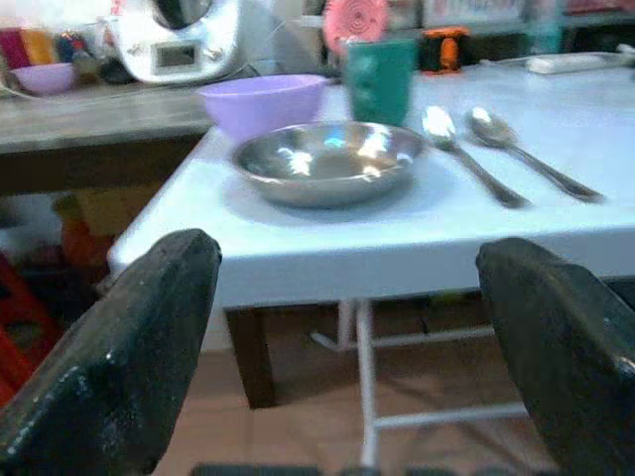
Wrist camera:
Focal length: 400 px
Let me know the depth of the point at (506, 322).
8.9 centimeters.
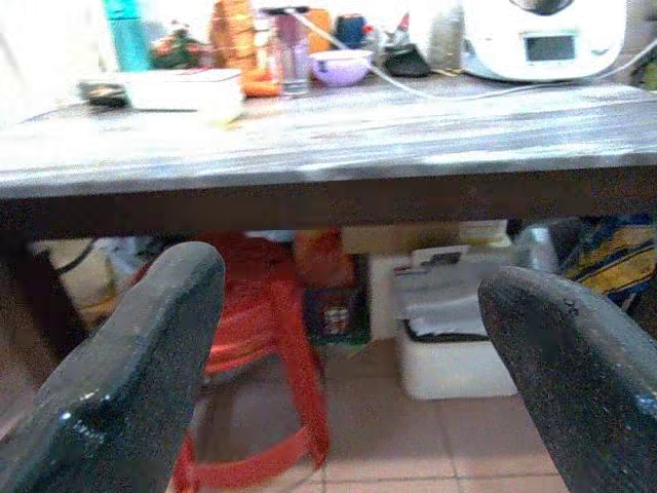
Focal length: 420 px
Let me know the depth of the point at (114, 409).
5.6 centimeters.
